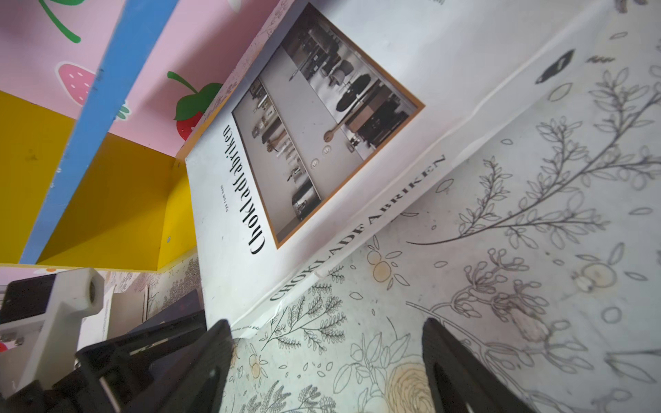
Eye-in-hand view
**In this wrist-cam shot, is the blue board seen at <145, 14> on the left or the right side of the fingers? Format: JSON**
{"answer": "left"}

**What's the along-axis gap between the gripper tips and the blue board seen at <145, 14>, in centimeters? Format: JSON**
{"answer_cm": 5.2}

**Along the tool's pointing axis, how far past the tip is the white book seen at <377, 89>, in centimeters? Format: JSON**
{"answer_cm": 8.4}

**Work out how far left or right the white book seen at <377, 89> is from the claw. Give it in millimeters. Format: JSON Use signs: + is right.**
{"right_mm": 31}

